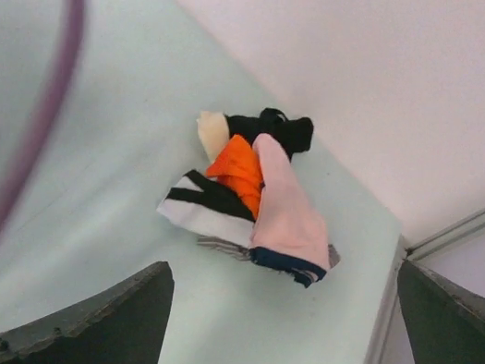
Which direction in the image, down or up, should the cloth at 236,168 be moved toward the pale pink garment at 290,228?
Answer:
down
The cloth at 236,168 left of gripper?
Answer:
Yes
